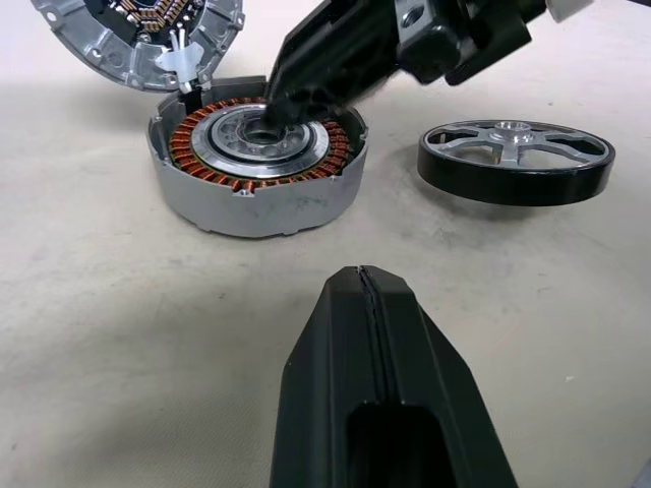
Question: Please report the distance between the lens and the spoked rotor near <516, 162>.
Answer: 167 mm or so.

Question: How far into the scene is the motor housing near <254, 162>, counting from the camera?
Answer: The motor housing near <254, 162> sits about 161 mm away.

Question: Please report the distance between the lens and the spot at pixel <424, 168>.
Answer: I'd say 183 mm.

